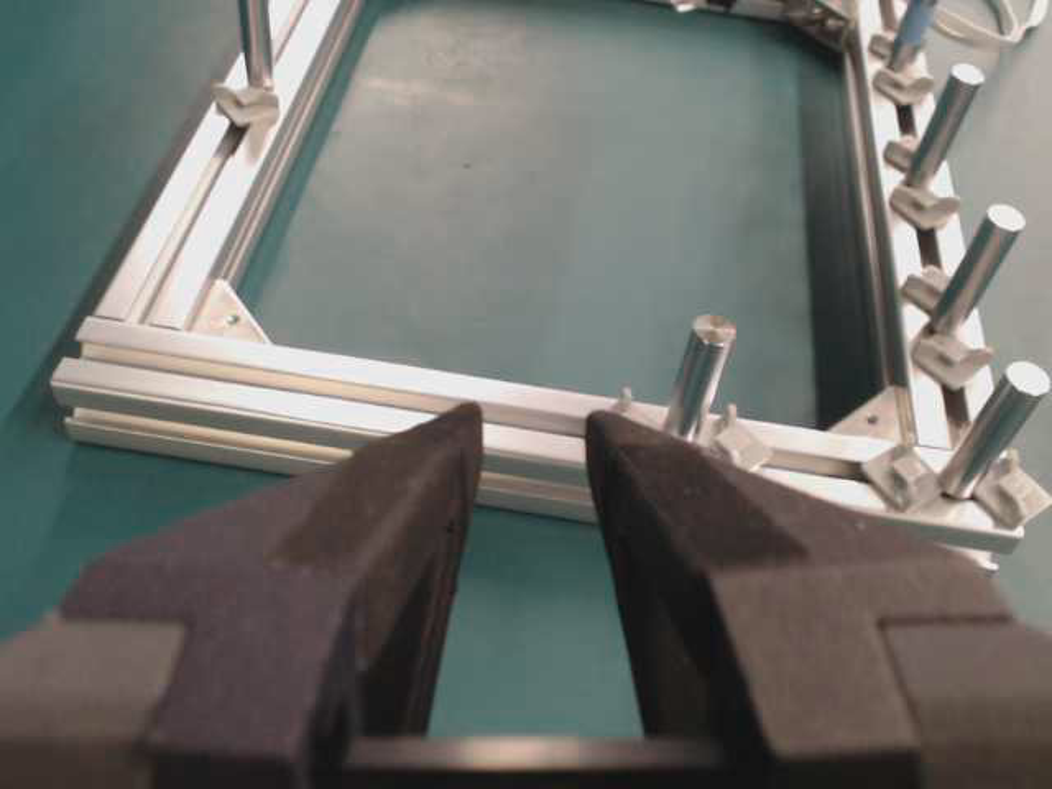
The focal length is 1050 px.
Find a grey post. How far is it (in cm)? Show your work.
Pixel: (1021, 387)
Edges: (976, 418), (1010, 442)
Apparent size = sqrt((1010 - 976)^2 + (442 - 418)^2) = 42 px
True size: about 1.1 cm
Distance = focal length * true size / apparent size = 1050 * 1.1 / 42 = 27.5 cm
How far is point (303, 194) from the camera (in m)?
0.43
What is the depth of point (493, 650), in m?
0.30
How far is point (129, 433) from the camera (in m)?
0.33
